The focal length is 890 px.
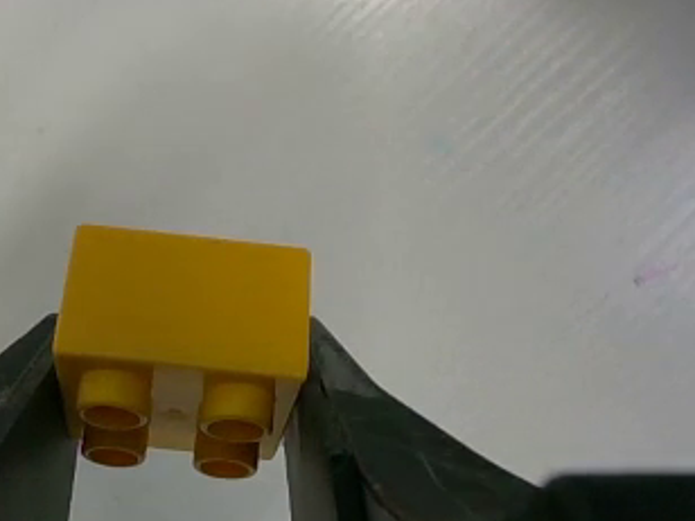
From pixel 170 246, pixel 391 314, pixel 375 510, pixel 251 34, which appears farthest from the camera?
pixel 391 314

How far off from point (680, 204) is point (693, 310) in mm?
31

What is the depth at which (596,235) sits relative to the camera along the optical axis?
0.839 ft

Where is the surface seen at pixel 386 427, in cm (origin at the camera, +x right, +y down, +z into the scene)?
(0.4, 1.8, 9.6)

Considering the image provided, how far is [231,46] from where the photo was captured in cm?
23.7

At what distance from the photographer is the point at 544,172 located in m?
0.251

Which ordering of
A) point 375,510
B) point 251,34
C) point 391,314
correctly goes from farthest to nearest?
1. point 391,314
2. point 251,34
3. point 375,510

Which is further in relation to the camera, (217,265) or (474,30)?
(474,30)

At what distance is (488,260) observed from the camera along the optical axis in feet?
0.837

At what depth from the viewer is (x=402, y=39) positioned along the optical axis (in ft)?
0.787

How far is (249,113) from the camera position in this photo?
24.2cm

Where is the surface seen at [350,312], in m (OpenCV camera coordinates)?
(0.000, 0.015, 0.256)

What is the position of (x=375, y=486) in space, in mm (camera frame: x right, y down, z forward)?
(2, 20, 78)

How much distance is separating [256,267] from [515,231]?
152 millimetres

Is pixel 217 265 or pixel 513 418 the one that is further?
pixel 513 418

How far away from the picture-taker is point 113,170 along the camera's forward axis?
24.2cm

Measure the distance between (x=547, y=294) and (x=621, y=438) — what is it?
0.049 meters

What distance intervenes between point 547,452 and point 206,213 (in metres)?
0.121

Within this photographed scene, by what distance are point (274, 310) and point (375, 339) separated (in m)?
0.149

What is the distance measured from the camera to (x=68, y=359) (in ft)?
0.346

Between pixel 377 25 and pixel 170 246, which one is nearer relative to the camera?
pixel 170 246

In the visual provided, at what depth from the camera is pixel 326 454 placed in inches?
3.57

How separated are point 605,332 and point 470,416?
45mm
